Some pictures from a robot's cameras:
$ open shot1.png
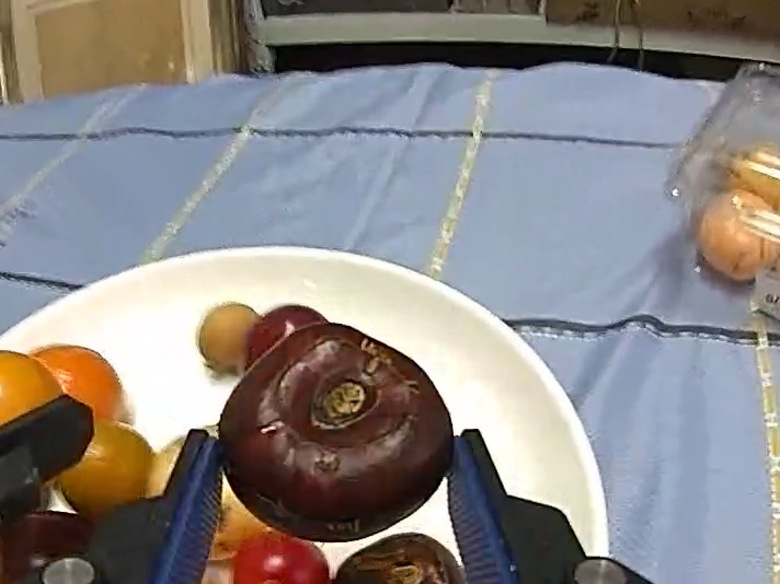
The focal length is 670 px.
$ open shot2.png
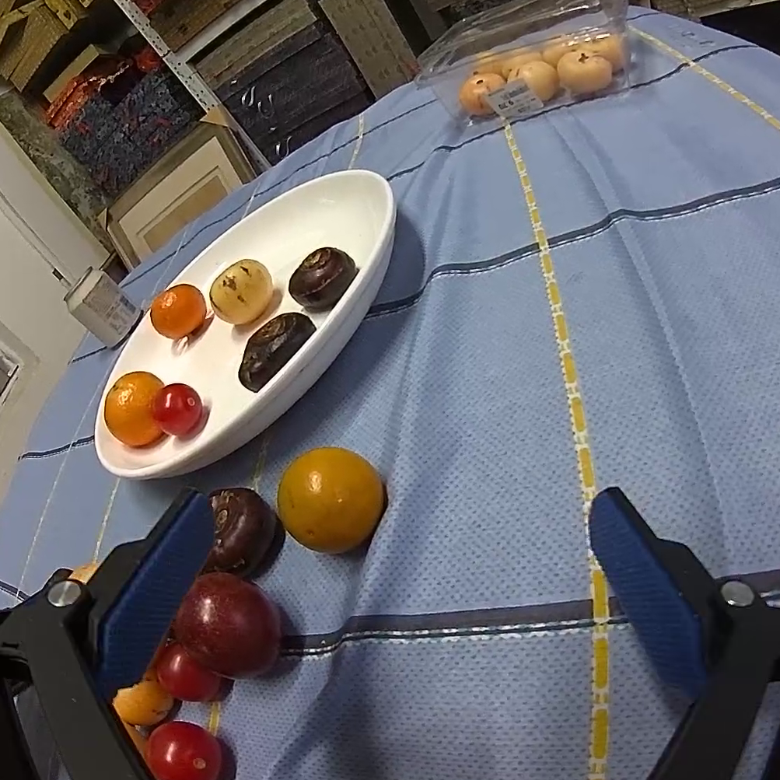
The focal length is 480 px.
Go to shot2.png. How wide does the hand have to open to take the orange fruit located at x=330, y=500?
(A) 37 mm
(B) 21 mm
(A) 37 mm
